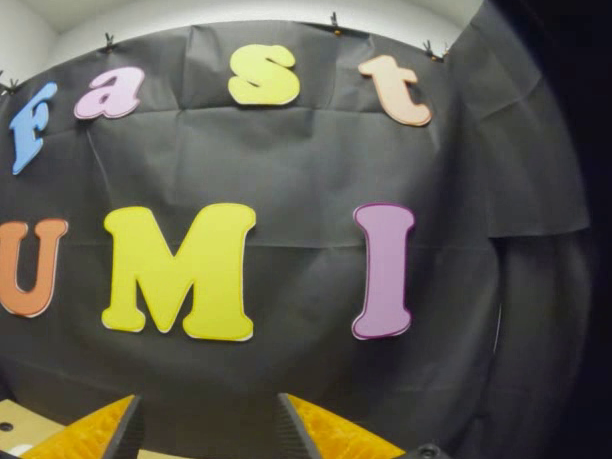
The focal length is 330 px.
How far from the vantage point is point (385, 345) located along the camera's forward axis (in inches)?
27.08

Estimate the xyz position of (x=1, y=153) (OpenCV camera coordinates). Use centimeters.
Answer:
(-104.0, -40.6, 79.4)

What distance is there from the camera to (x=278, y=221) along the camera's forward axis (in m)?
0.72

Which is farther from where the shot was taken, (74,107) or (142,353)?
(74,107)

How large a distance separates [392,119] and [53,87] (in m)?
1.14

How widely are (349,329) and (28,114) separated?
1.32 m

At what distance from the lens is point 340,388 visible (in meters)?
0.65

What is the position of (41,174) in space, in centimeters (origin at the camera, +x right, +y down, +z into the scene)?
(-78.9, -25.0, 77.9)

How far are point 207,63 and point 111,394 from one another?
43.06 inches

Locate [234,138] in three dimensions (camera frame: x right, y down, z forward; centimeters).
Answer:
(-16.1, -26.2, 78.6)

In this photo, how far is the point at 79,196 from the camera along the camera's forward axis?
29.64 inches

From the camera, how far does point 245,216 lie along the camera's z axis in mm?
719

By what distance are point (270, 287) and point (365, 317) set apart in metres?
0.22

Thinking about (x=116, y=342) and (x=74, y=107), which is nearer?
(x=116, y=342)

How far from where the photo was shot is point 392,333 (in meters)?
0.69

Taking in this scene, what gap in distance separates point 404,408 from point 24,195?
1.29 meters

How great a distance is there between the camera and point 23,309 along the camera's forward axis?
2.153ft

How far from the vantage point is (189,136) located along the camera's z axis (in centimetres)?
78.6

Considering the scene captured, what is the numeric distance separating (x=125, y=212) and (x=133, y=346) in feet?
1.24

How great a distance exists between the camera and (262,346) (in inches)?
25.42
